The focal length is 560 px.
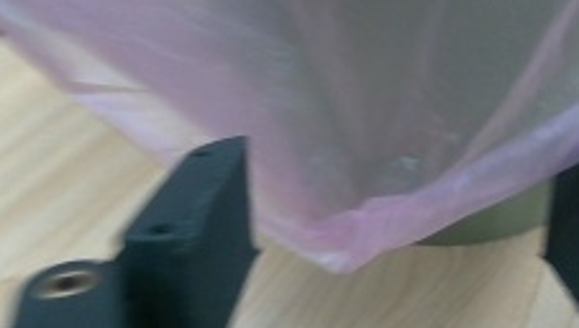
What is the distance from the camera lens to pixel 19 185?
28.2 centimetres

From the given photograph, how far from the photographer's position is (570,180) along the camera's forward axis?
9.0 cm

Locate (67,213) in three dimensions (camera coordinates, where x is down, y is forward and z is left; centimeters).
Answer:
(2.3, 26.3, 9.8)

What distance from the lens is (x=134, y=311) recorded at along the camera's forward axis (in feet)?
0.259

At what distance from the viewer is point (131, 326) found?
0.258 ft

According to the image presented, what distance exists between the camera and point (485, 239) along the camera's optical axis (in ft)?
0.661

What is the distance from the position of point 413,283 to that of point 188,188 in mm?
131

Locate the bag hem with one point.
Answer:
(354, 242)

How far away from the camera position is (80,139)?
0.966 ft

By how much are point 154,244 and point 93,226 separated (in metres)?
0.191

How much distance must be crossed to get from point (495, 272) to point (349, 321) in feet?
0.183

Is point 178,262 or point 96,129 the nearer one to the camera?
point 178,262

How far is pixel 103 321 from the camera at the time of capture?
66 millimetres

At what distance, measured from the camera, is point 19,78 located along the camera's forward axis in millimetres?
343

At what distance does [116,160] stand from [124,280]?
8.31 inches

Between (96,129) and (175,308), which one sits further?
(96,129)

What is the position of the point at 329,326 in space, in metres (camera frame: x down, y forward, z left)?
(0.058, 0.197, -0.015)
